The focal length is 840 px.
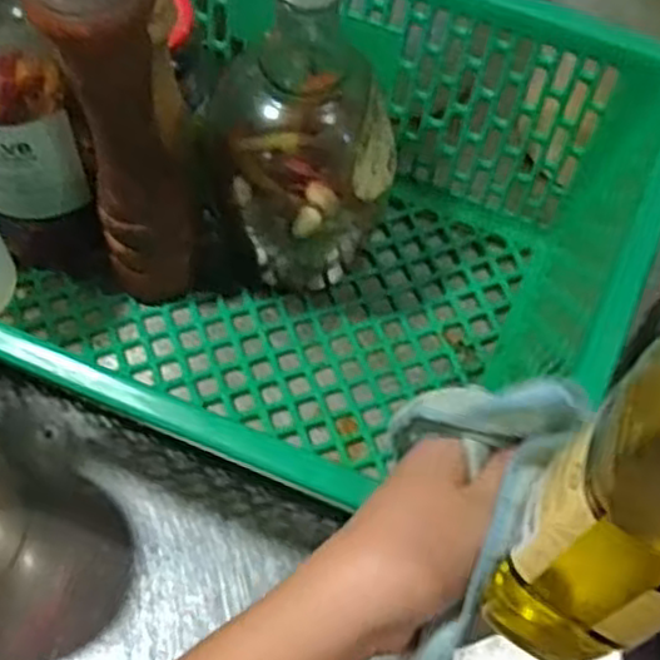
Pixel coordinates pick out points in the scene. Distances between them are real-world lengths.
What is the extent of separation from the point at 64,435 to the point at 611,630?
42.0cm

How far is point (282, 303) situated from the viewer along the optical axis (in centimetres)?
64.6

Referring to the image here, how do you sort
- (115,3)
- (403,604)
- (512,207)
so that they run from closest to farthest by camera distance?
(403,604), (115,3), (512,207)

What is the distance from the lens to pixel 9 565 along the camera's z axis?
0.519 metres

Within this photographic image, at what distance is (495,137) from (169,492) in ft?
1.136

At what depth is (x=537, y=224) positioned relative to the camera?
67.0 cm

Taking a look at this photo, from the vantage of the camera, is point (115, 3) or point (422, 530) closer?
point (422, 530)

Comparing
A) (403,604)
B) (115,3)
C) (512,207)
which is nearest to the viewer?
(403,604)

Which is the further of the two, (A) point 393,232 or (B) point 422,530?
(A) point 393,232

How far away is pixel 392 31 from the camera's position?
616 mm

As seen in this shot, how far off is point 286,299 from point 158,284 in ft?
0.317

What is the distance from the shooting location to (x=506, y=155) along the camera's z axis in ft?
2.106

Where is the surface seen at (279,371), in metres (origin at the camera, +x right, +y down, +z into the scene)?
(-0.037, 0.032, 0.614)

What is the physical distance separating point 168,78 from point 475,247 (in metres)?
0.267

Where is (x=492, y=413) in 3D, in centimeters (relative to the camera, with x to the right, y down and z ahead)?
(6.3, 3.4, 32.6)

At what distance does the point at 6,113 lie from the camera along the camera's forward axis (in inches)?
21.93

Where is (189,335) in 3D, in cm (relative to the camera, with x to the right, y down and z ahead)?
(-10.5, 0.6, 62.5)

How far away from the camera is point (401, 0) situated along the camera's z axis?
598 mm

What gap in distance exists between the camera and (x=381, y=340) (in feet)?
2.072

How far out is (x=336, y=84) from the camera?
1.724ft

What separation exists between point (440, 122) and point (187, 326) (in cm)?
23.9

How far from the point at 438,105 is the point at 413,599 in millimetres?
431
